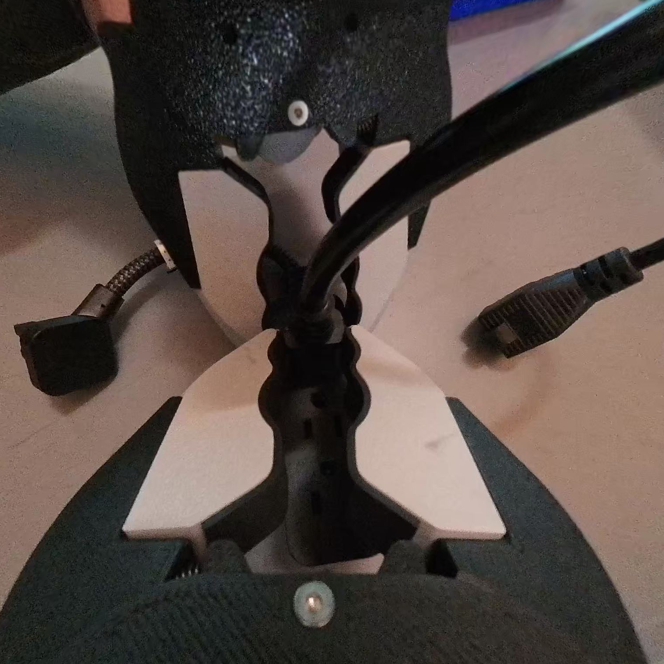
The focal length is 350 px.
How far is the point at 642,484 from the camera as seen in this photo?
0.184m

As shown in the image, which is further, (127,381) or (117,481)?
(127,381)

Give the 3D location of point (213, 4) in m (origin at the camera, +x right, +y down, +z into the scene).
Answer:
(-0.028, -0.075, 0.086)

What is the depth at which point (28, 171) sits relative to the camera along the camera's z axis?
21.7 cm

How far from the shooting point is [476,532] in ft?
0.204

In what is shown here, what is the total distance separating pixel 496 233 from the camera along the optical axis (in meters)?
0.230

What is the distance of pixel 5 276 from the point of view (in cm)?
19.2

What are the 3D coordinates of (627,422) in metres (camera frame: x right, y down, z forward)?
(0.157, 0.049, 0.195)

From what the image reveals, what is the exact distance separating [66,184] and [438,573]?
0.897 ft

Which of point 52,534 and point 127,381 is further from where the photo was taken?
point 127,381

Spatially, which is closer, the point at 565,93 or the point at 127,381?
the point at 565,93

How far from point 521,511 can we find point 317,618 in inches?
1.66

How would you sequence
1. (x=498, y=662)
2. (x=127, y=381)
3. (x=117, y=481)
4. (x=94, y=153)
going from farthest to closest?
(x=94, y=153) > (x=127, y=381) > (x=117, y=481) > (x=498, y=662)

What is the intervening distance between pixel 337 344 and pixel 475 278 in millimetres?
125

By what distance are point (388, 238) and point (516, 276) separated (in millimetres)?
121

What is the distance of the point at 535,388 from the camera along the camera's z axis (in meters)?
0.197

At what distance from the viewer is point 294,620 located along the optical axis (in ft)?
0.149

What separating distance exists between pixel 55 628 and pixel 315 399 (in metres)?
0.107

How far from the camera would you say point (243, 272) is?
13.0 cm

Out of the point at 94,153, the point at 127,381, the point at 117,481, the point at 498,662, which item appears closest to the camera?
the point at 498,662

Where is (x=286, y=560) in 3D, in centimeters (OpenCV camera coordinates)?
(-2.1, 10.7, 15.6)

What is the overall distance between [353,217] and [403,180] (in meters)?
0.014

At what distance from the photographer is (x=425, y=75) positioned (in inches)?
4.33
